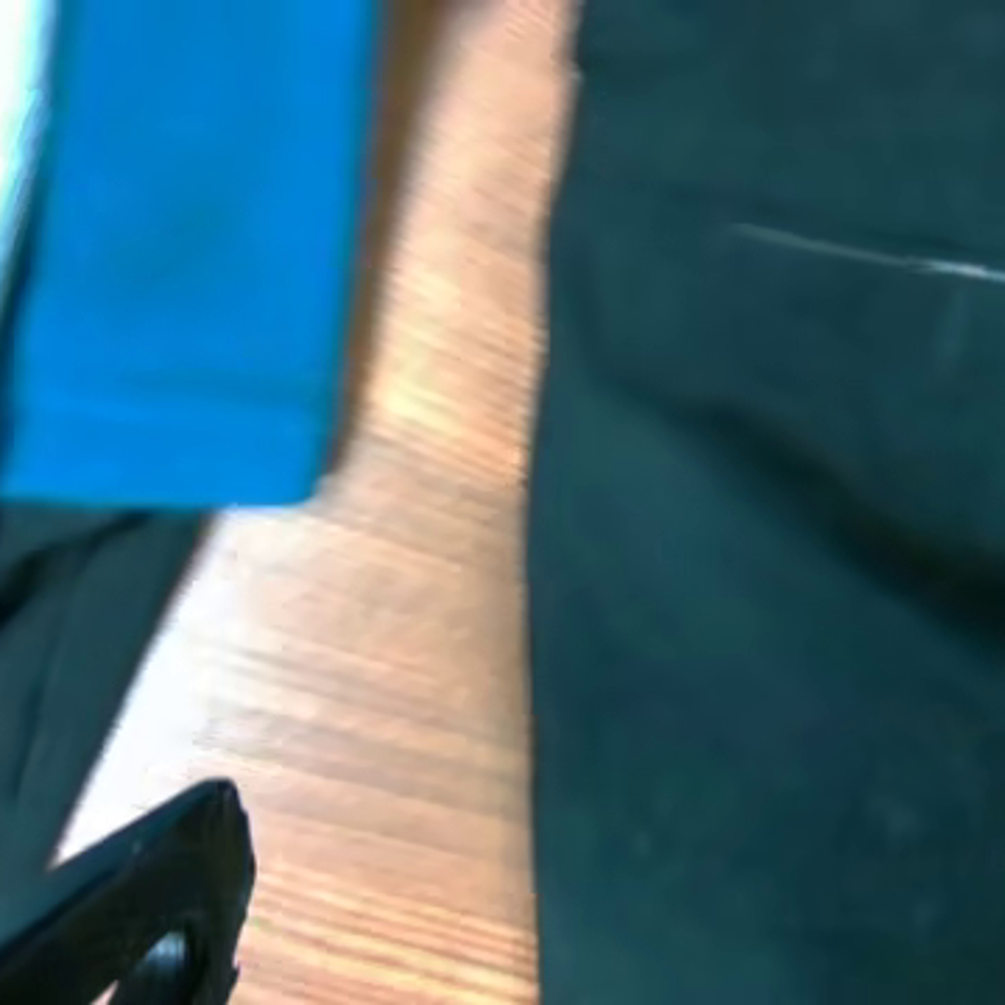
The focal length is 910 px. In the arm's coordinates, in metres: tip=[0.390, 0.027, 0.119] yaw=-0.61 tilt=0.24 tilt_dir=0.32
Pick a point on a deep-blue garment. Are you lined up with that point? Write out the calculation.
Deep-blue garment: pixel (171, 367)
Spot straight below the gripper: (560, 506)
Offset right in the image ~ -0.077 m
Offset up in the image ~ 0.037 m
Image right, in the arm's axes = (cos(yaw), sin(yaw)) = (cos(-0.61), sin(-0.61)) = (0.820, -0.573)
Image up, in the arm's axes = (-sin(yaw), cos(yaw)) = (0.573, 0.820)
Move = offset right * image right + offset up * image up = -0.077 * (0.820, -0.573) + 0.037 * (0.573, 0.820) = (-0.042, 0.074) m
Goal = tip + move = (0.390, 0.027) + (-0.042, 0.074) = (0.348, 0.101) m
Distance to move = sqrt((-0.042)**2 + 0.074**2) = 0.085 m
Lined up (within 0.02 m)? 0.085 >= 0.02, so no
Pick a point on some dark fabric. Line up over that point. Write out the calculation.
Dark fabric: pixel (40, 632)
Spot straight below the gripper: (560, 506)
Offset right in the image ~ -0.114 m
Offset up in the image ~ -0.021 m
Image right, in the arm's axes = (cos(yaw), sin(yaw)) = (cos(-0.61), sin(-0.61)) = (0.820, -0.573)
Image up, in the arm's axes = (-sin(yaw), cos(yaw)) = (0.573, 0.820)
Move = offset right * image right + offset up * image up = -0.114 * (0.820, -0.573) + (-0.021) * (0.573, 0.820) = (-0.106, 0.048) m
Goal = tip + move = (0.390, 0.027) + (-0.106, 0.048) = (0.284, 0.075) m
Distance to move = sqrt((-0.106)**2 + 0.048**2) = 0.116 m
Lined up before moving (within 0.02 m)? 0.116 >= 0.02, so no
